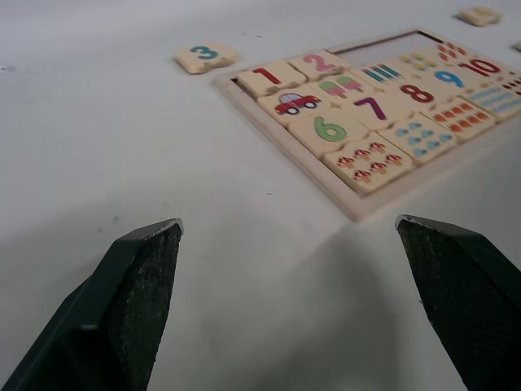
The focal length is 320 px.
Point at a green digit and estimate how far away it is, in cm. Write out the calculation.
Location: (324, 129)
Edges: (314, 124), (343, 138)
Apparent size = sqrt((343 - 314)^2 + (138 - 124)^2) = 32 px
Real size: about 1.7 cm
Distance from the camera = focal length * real size / apparent size = 320 * 1.7 / 32 = 17.0 cm
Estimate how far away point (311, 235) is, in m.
0.12
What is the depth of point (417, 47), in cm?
25.2
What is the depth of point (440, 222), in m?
0.09
